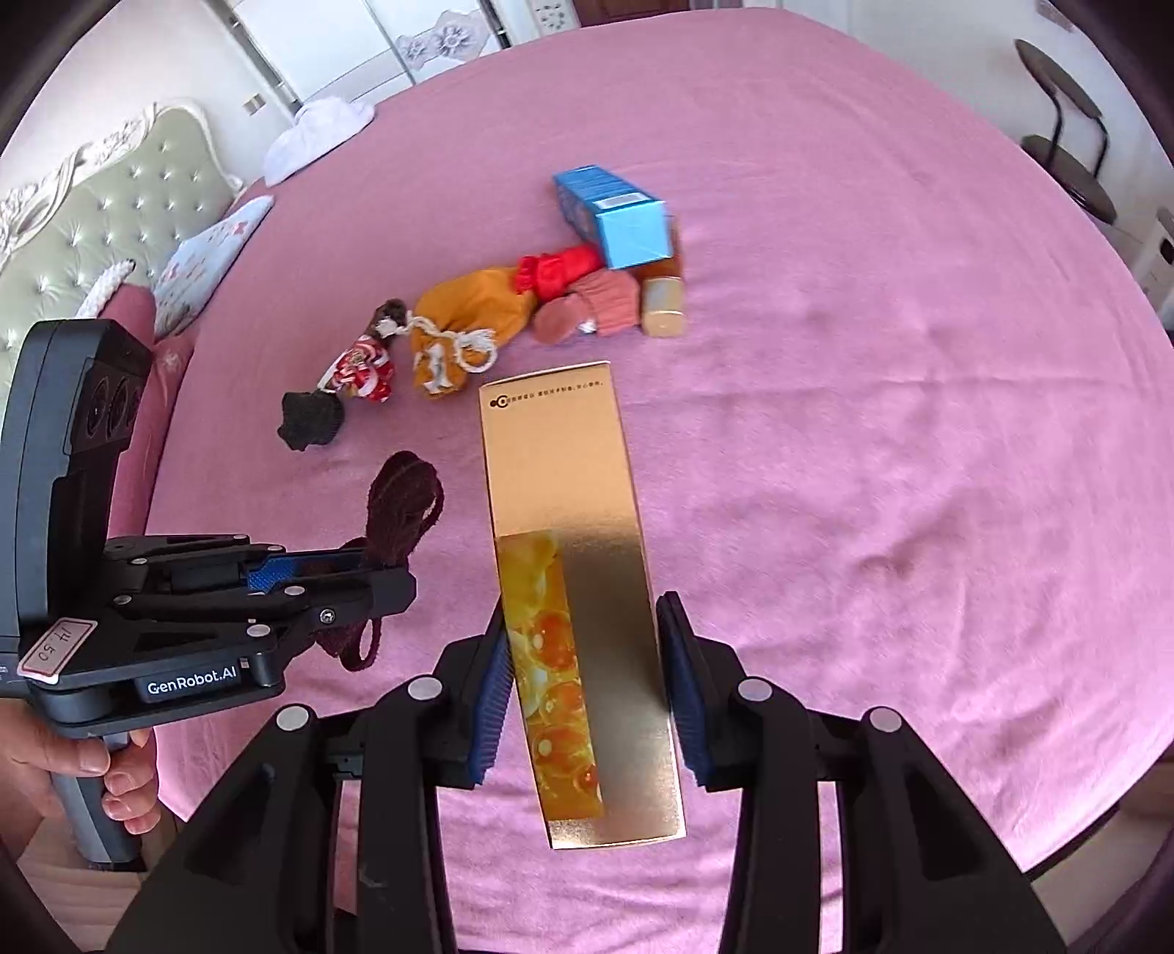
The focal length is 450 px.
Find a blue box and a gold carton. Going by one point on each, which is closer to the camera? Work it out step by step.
Blue box: at (621, 220), depth ≈ 26.0 cm
Gold carton: at (577, 601), depth ≈ 10.0 cm
Comparison: 10.0 < 26.0
Closer to the camera: gold carton
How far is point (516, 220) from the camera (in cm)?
41.6
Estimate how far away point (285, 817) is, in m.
0.041
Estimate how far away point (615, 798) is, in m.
0.089
